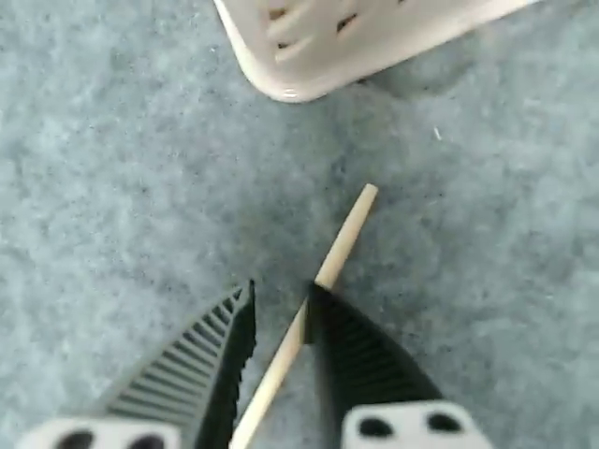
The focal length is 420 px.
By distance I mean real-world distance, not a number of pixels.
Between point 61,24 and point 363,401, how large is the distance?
0.16m

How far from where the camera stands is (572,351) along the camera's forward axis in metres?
0.14

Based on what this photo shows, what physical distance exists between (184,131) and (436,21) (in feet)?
0.30

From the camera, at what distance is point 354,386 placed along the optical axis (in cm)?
8.6

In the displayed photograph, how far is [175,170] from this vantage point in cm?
15.0

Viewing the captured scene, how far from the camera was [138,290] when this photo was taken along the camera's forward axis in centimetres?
15.2

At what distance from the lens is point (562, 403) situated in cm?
13.7

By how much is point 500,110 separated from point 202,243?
0.359 ft

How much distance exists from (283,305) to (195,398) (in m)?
0.07

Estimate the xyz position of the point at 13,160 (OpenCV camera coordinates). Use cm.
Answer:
(-10.4, -2.4, 15.4)

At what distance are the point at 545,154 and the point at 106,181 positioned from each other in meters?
0.15

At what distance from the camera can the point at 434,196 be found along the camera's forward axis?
0.14 meters

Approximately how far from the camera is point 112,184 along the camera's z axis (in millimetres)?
153

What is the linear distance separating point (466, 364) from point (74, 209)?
0.482 ft

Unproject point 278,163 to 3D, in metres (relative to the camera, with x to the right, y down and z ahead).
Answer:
(-0.007, -0.022, 0.146)

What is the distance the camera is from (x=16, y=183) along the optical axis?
0.15 m

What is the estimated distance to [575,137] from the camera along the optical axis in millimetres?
137

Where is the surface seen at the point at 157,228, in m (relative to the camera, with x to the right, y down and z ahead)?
(-0.050, 0.001, 0.151)
